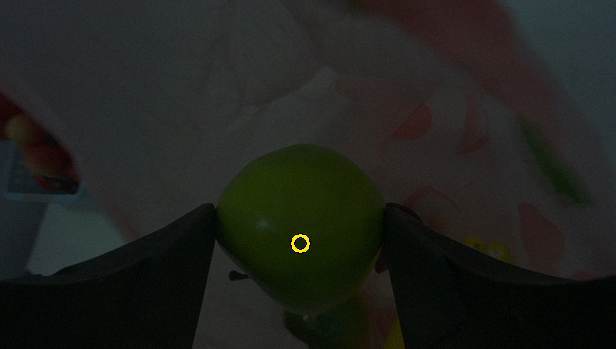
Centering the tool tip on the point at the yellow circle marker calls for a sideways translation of 1 mm to the right.
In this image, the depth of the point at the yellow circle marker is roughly 117 mm.
